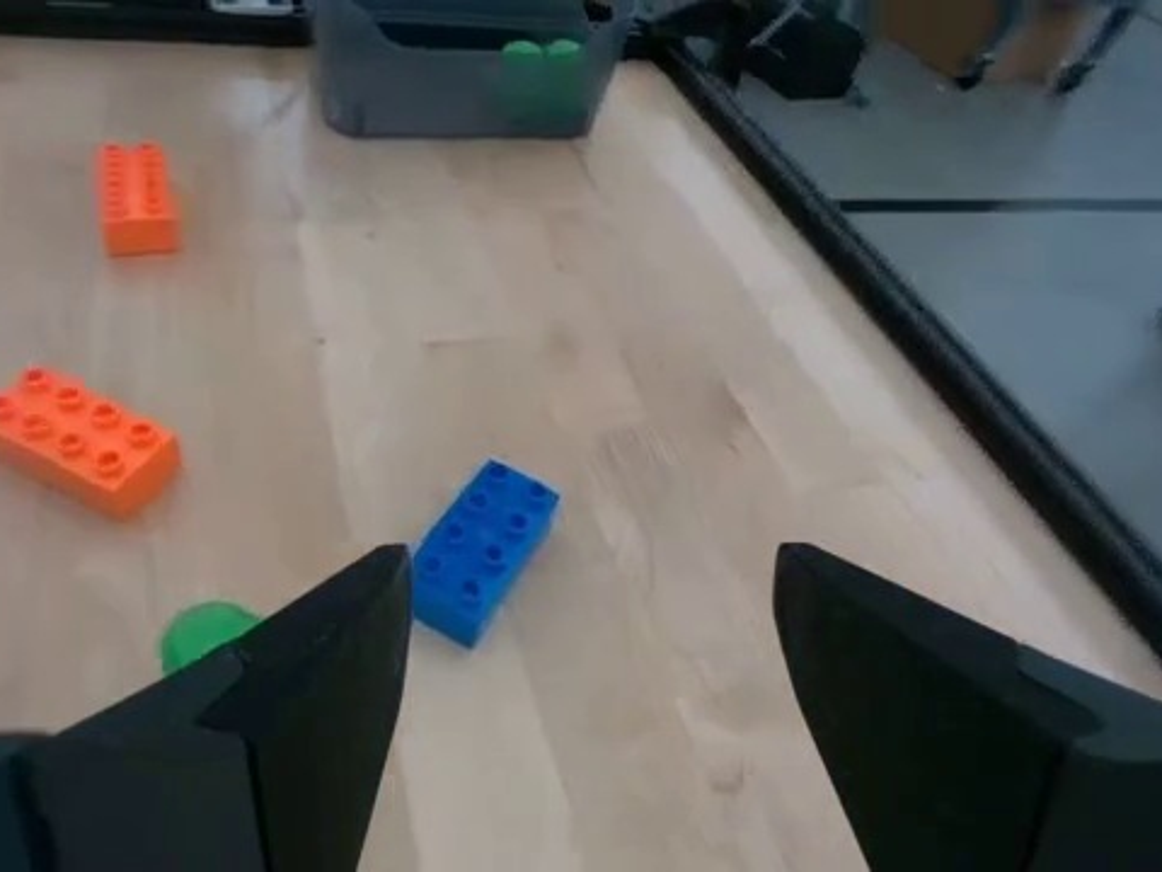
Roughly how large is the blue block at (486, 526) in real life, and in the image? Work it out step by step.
Actual size ≈ 6.4 cm
Edge pixels: (424, 623), (521, 473)
Size in the image = √((521 − 424)² + (623 − 473)²) = 179 px
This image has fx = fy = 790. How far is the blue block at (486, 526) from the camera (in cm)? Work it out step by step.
Depth = focal length × actual size / size in the image = 790 × 6.4 / 179 = 28.2 cm
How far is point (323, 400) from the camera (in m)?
0.323
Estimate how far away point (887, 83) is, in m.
2.808
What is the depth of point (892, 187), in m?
2.266
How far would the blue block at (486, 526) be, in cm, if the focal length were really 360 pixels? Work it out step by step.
Depth = focal length × actual size / size in the image = 360 × 6.4 / 179 = 12.9 cm
